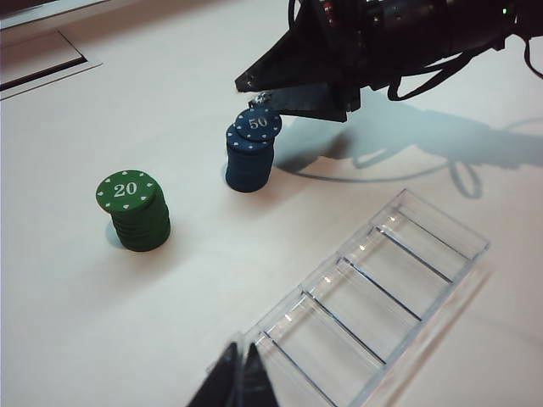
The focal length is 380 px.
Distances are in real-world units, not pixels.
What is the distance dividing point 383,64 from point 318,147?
4.56 inches

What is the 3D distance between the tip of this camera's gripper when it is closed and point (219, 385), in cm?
1.5

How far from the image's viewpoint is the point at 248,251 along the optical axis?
29.6cm

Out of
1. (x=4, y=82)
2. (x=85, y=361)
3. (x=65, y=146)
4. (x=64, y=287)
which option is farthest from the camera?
(x=4, y=82)

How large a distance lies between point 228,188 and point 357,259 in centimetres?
12.6

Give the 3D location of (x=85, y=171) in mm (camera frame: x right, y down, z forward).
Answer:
(-172, -29, 344)

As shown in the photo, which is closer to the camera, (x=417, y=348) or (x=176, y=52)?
(x=417, y=348)

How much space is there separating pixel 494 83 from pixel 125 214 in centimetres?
43.5

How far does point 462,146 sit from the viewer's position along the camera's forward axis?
15.13 inches

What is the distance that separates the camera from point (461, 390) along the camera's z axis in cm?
23.7

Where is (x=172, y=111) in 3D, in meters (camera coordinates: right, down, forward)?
(-0.111, -0.097, 0.403)

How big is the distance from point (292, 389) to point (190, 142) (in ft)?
0.789

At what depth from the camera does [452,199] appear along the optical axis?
33.8cm

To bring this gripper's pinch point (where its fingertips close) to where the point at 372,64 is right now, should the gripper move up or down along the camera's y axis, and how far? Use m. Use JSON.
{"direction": "up", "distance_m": 0.138}

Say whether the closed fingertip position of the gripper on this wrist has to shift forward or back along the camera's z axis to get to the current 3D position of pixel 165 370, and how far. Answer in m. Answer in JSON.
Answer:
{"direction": "forward", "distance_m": 0.144}

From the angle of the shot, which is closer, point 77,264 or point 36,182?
point 77,264

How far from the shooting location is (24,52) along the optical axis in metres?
0.463

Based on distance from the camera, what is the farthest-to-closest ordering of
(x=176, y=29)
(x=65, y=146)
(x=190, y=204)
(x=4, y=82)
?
(x=176, y=29) > (x=4, y=82) > (x=65, y=146) > (x=190, y=204)

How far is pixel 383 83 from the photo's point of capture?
0.970 ft

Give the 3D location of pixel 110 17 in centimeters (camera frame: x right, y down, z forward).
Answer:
(-22.8, -25.5, 52.6)

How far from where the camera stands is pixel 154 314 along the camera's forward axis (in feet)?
0.858

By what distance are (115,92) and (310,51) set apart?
0.246 m

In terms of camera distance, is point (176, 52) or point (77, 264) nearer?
point (77, 264)

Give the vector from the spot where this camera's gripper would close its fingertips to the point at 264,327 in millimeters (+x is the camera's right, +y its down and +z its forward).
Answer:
(0, 44, 163)

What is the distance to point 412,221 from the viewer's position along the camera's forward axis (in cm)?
32.1

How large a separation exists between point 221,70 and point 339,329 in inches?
12.93

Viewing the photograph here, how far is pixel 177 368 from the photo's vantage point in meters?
0.240
